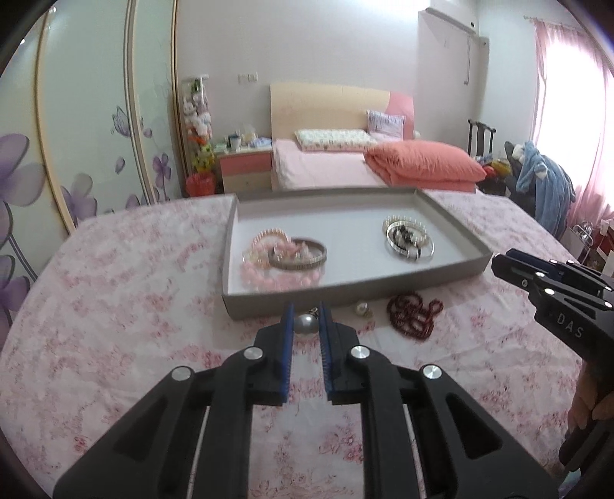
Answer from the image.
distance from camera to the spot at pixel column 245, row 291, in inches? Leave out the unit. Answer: 9
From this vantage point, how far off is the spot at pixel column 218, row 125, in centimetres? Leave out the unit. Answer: 185
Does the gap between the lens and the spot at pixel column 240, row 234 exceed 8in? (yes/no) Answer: Yes.
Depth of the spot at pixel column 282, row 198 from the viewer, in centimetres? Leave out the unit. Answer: 36
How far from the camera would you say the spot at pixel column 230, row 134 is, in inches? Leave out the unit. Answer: 76
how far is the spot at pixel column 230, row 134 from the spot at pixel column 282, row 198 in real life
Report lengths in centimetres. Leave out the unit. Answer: 198
